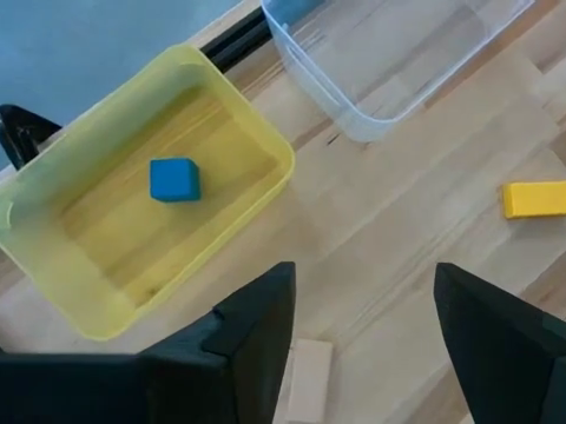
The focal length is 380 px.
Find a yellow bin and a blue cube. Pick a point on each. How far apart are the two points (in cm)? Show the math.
Yellow bin: pixel (28, 205), depth: about 27.8 cm
Blue cube: pixel (176, 180), depth: about 29.0 cm
Offset across the image: about 10.6 cm
Depth offset = 29.0 - 27.8 = 1.2 cm
Straight-line distance = sqrt(offset across the image^2 + depth offset^2) = sqrt(10.6^2 + 1.2^2) = 10.7 cm
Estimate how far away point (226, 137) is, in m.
0.33
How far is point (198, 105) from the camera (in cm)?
32.8
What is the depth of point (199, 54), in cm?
27.0
